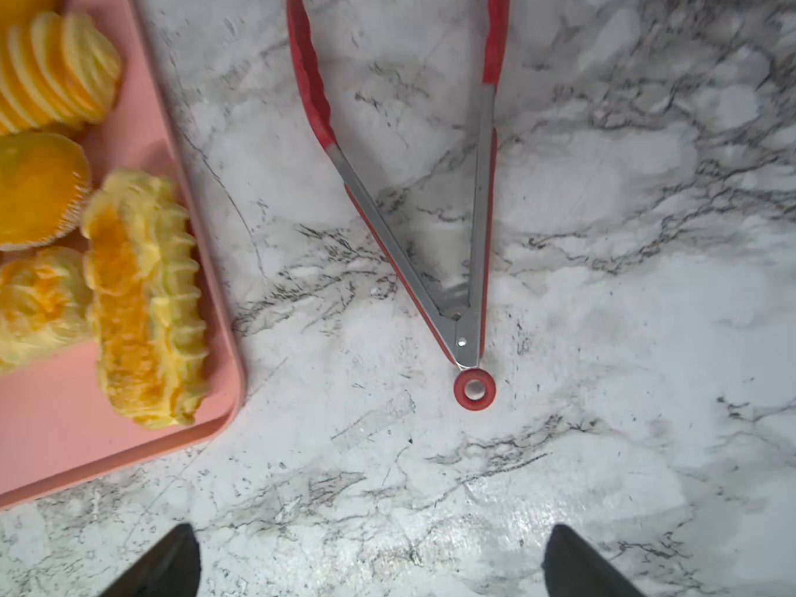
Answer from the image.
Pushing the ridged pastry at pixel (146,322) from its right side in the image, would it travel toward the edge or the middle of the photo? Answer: The edge.
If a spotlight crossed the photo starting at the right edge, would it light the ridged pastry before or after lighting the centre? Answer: After.
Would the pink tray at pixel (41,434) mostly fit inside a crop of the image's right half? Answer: No.
